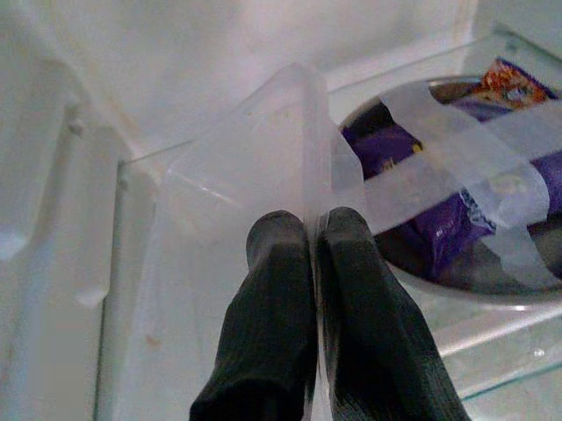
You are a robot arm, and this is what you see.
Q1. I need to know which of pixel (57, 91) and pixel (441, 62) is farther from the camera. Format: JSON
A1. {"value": "pixel (441, 62)"}

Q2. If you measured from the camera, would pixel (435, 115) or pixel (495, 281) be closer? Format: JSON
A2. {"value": "pixel (495, 281)"}

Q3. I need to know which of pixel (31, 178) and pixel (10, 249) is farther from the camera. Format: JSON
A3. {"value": "pixel (31, 178)"}

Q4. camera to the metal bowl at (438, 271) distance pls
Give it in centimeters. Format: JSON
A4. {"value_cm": 16.9}

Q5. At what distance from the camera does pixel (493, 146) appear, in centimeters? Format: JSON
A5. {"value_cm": 17.8}

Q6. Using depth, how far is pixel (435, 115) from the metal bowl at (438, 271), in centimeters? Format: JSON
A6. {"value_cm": 9.0}

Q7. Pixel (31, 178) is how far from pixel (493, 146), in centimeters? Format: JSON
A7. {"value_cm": 24.2}

